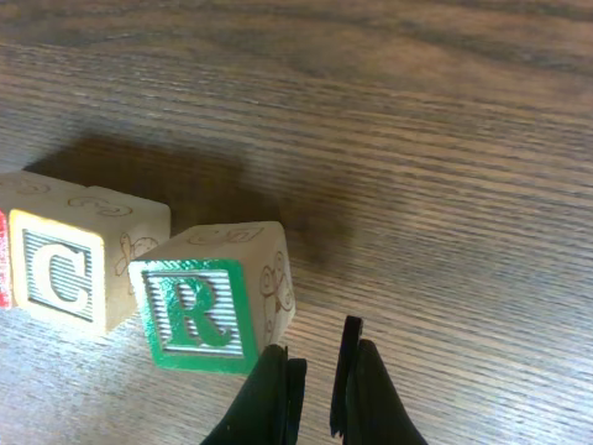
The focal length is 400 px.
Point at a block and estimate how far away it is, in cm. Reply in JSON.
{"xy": [211, 279], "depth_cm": 9.1}
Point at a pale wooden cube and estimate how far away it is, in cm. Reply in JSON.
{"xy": [84, 230], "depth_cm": 9.8}
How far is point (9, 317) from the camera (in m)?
0.158
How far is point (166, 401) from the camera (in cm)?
14.8
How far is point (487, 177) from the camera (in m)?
0.096
